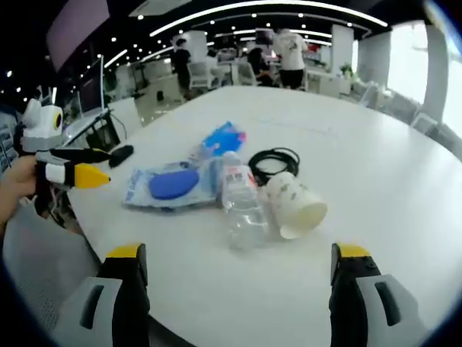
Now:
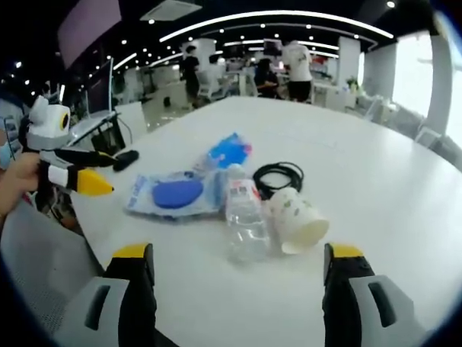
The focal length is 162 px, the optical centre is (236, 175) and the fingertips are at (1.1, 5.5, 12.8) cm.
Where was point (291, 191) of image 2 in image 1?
[288, 175]
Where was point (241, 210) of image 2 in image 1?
[237, 196]
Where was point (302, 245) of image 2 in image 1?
[301, 229]
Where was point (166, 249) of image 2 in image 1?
[163, 240]
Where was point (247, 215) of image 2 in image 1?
[244, 201]
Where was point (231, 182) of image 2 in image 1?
[226, 169]
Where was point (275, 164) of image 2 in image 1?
[270, 150]
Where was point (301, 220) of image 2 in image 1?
[298, 204]
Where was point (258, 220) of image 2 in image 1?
[255, 205]
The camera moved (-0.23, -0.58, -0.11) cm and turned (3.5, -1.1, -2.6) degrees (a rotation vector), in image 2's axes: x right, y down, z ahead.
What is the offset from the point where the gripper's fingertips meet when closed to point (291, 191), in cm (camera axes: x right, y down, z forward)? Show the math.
Match in image 1: (288, 175)
Lens distortion: small
Without the rotation = (288, 175) rotated by (-3.5, 1.1, 2.6) degrees = (291, 187)
Shift in y = 187 - 191 = -4 px, too small to triangulate
Depth by eye: about 23.0 cm
Right of the camera: about 8.2 cm
Down from the camera: about 2.3 cm
Offset = (right, down, depth) - fingertips = (8.2, 2.3, 23.0) - (1.1, 5.5, 12.8) = (7.1, -3.2, 10.2) cm
Would closing now pinch that exact spot? no
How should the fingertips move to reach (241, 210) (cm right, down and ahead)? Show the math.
Match in image 1: (237, 196)
Lens distortion: small
Without the rotation = (237, 196) rotated by (-3.5, 1.1, 2.6) degrees = (239, 206)
Shift in y = 206 - 210 = -4 px, too small to triangulate
Depth by eye: about 21.1 cm
Right of the camera = (x - centre x) * depth / focal length = (241 - 236) * 21.1 / 162 = 0.7 cm
Down from the camera = (y - centre y) * depth / focal length = (210 - 175) * 21.1 / 162 = 4.6 cm
Offset = (right, down, depth) - fingertips = (0.7, 4.6, 21.1) - (1.1, 5.5, 12.8) = (-0.4, -0.9, 8.3) cm
Would closing now pinch that exact spot? no
